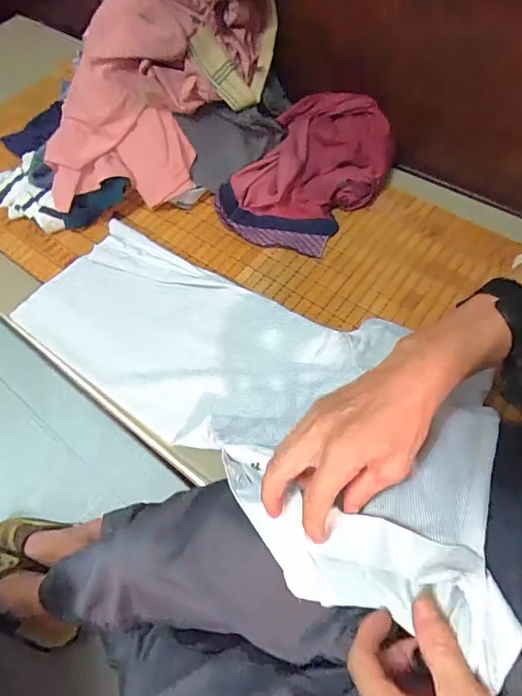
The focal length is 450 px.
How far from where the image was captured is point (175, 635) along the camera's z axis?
1.573 feet

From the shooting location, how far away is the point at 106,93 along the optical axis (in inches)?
24.48

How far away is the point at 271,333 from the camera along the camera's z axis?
579mm

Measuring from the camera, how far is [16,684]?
0.696m

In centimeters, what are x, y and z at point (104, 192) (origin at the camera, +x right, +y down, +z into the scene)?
(-24.2, -24.0, 67.4)

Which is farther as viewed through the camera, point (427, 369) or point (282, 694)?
point (282, 694)

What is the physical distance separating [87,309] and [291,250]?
0.303m

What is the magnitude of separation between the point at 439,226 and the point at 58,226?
585mm

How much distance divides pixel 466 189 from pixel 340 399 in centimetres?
56.4

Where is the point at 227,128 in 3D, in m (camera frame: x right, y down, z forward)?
(-0.052, -0.342, 0.685)

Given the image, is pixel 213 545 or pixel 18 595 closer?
pixel 213 545

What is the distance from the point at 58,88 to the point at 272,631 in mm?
930

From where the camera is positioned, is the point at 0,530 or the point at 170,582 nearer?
the point at 170,582

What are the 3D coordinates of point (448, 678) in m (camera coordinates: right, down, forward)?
(0.108, 0.191, 0.274)

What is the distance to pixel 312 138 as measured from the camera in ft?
2.187

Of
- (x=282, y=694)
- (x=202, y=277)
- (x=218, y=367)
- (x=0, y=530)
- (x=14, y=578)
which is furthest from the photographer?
(x=0, y=530)

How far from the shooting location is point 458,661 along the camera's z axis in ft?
0.917

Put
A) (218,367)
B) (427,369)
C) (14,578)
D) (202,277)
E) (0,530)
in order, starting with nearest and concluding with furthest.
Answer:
(427,369), (218,367), (202,277), (14,578), (0,530)

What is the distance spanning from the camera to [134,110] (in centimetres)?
63.4

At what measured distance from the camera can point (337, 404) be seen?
1.150 ft

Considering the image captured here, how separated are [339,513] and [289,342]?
0.245m

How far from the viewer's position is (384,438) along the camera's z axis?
13.02 inches
